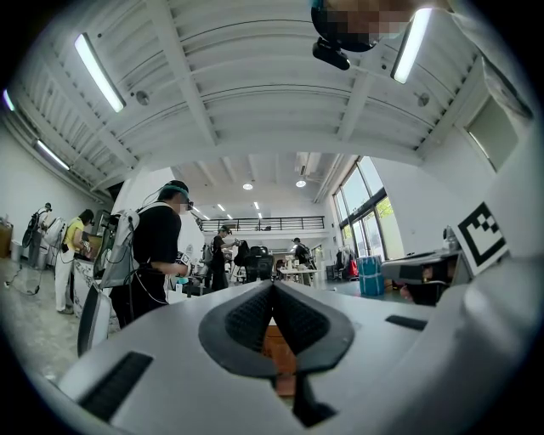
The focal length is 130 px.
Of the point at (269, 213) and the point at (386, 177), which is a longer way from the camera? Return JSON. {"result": "point at (269, 213)"}
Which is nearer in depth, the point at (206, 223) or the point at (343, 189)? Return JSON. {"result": "point at (343, 189)"}
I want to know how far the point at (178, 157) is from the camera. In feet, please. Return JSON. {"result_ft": 5.7}
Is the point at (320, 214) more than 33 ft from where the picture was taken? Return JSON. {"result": false}
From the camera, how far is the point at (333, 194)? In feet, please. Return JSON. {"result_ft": 21.4}
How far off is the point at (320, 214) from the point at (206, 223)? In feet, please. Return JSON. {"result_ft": 21.3}
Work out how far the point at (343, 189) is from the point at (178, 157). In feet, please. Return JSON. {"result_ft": 20.9}
